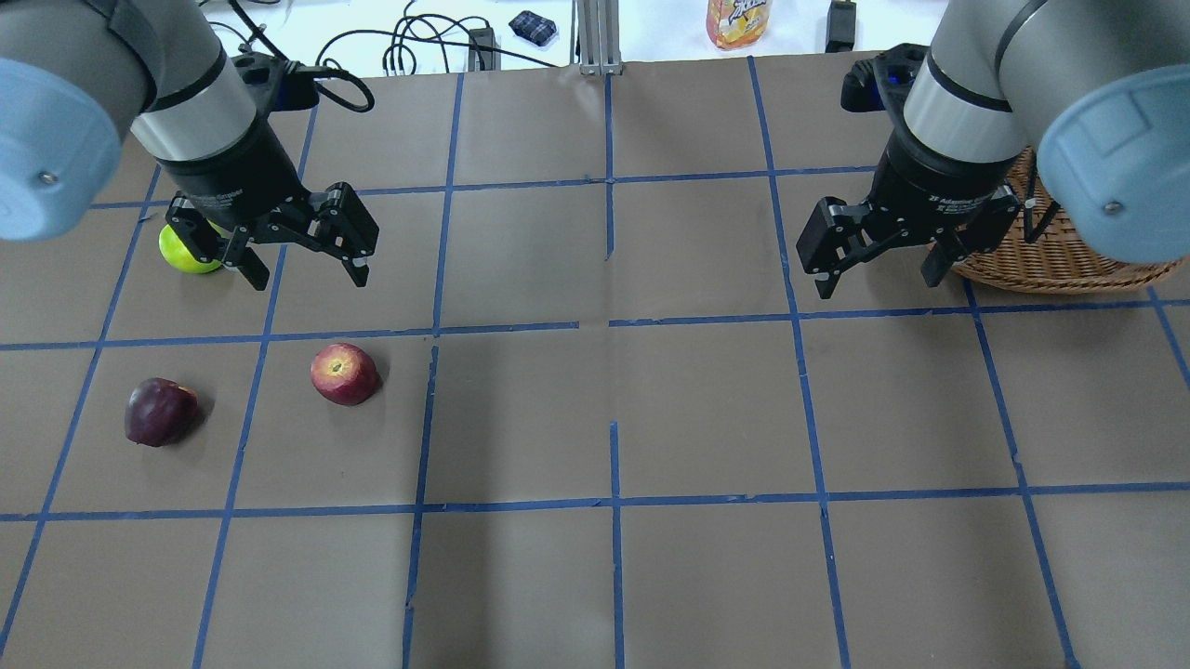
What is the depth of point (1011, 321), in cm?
85.9
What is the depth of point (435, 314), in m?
0.904
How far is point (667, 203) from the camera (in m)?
0.956
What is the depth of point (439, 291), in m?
0.920
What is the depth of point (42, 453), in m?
0.850
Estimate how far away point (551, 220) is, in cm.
95.8
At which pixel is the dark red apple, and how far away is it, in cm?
(158, 412), 79.8 cm
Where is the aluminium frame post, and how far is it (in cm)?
(597, 20), 97.5 cm
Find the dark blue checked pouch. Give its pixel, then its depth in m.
(536, 29), 1.208 m
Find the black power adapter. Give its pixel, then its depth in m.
(839, 22), 1.158 m
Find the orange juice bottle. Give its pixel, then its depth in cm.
(729, 22), 114.0 cm
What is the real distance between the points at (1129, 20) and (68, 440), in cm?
112.6
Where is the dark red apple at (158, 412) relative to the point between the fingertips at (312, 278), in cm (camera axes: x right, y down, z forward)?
-28.1, 14.7, 20.8
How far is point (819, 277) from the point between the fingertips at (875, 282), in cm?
6.2
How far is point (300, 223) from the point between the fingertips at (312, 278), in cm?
9.0
